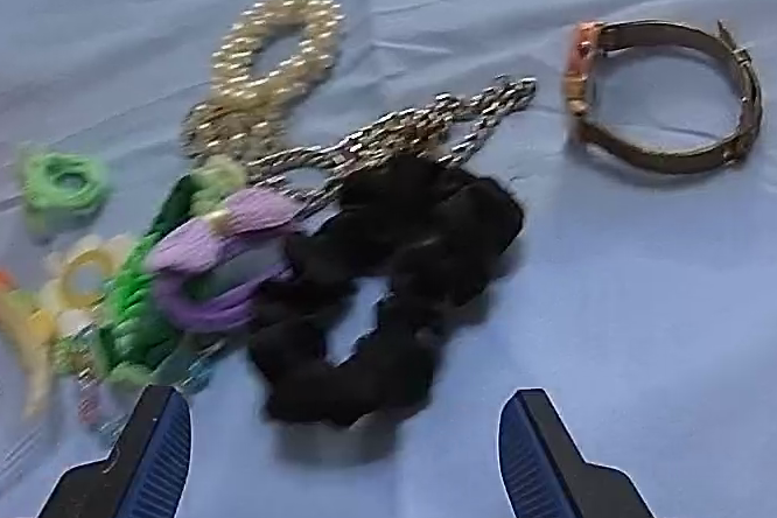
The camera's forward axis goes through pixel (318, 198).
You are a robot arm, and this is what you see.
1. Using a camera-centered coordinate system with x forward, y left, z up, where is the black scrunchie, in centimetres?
(19.4, -2.1, 0.0)
